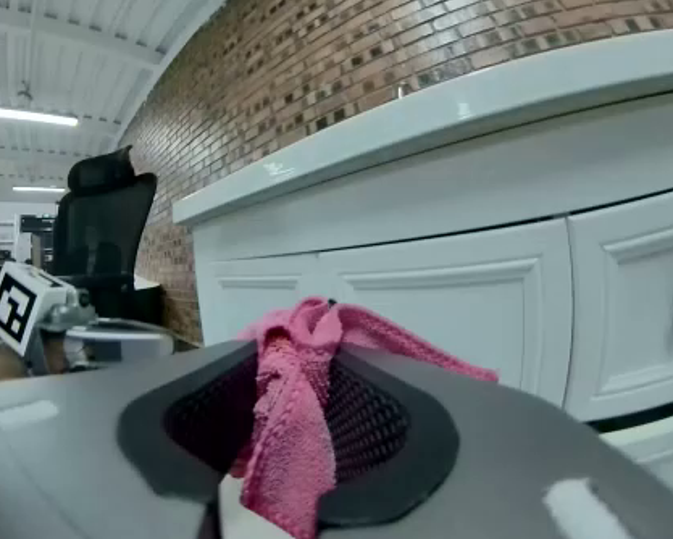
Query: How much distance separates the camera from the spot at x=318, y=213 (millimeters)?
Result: Around 330 millimeters.
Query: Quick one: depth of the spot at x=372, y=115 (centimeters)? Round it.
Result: Around 23 centimeters.
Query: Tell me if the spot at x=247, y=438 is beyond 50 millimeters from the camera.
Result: Yes
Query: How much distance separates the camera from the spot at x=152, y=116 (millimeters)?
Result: Roughly 1631 millimeters.
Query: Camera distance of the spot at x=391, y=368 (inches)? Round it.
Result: Depth: 3 inches.
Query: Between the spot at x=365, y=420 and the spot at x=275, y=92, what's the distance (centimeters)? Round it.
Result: Around 119 centimeters, point to point.
